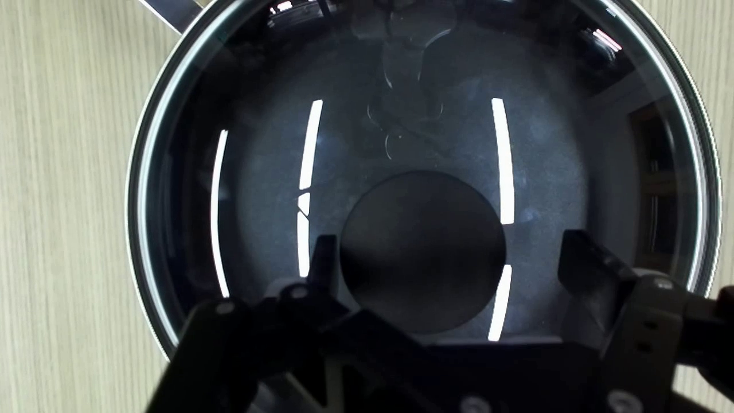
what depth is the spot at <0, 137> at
approx. 10.6 in

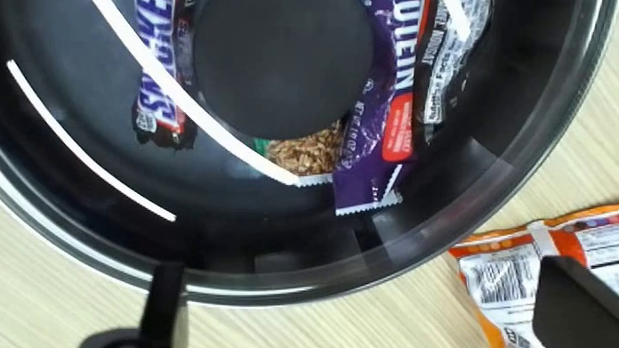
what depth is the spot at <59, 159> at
approx. 12.2 in

